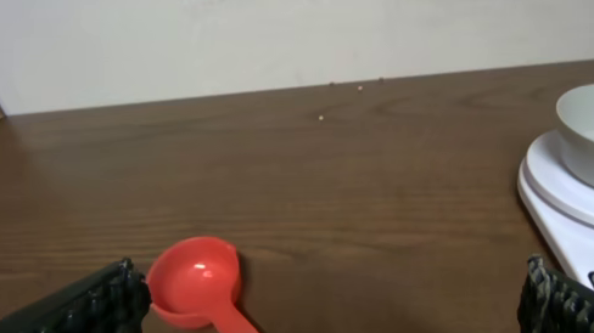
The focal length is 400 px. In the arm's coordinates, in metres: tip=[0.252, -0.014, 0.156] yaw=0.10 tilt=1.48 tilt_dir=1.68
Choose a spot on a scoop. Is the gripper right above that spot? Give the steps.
Scoop: pixel (203, 288)
Where the gripper would land: below the image
Error right in the image ≈ -0.113 m
Error up in the image ≈ 0.131 m
Image right, in the arm's axes = (cos(yaw), sin(yaw)) = (cos(0.10), sin(0.10)) = (0.995, 0.100)
Image up, in the arm's axes = (-sin(yaw), cos(yaw)) = (-0.100, 0.995)
Move = error right × image right + error up × image up = -0.113 × (0.995, 0.100) + 0.131 × (-0.100, 0.995) = (-0.126, 0.119) m
New position = tip + move = (0.252, -0.014) + (-0.126, 0.119) = (0.126, 0.105) m
Distance to move = √((-0.126)² + 0.119²) = 0.173 m
Lined up (within 0.02 m)? 0.173 ≥ 0.02, so no
